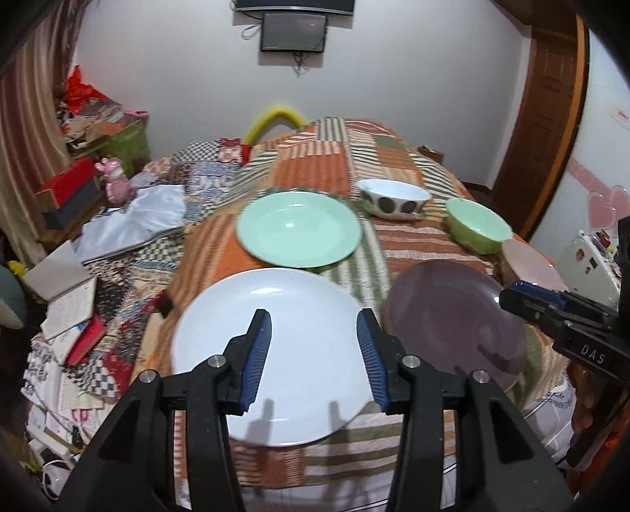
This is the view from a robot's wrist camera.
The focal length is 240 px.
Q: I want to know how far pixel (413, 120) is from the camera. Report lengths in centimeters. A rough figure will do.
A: 155 cm
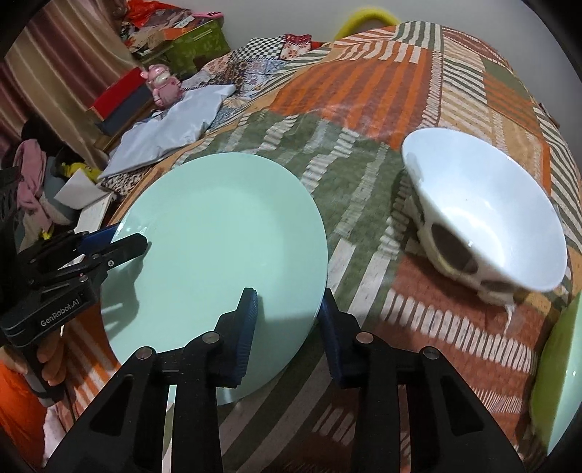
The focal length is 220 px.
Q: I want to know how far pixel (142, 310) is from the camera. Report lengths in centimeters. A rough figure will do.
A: 13 cm
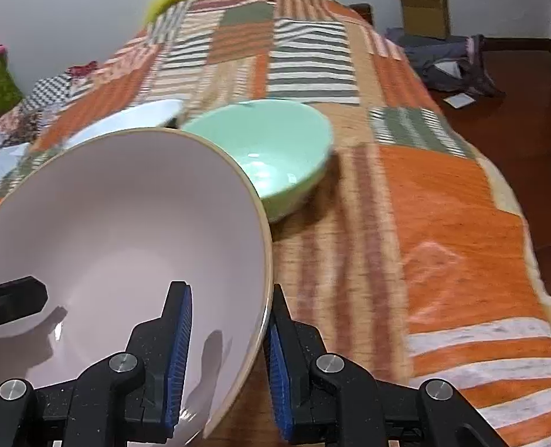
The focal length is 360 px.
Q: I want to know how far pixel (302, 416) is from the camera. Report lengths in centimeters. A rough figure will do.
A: 7 cm
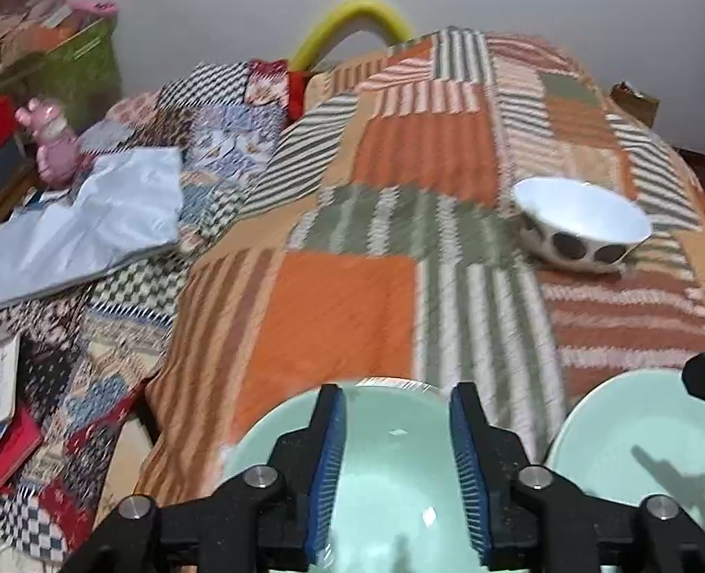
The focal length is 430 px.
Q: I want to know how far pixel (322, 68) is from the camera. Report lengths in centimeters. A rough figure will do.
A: 148 cm
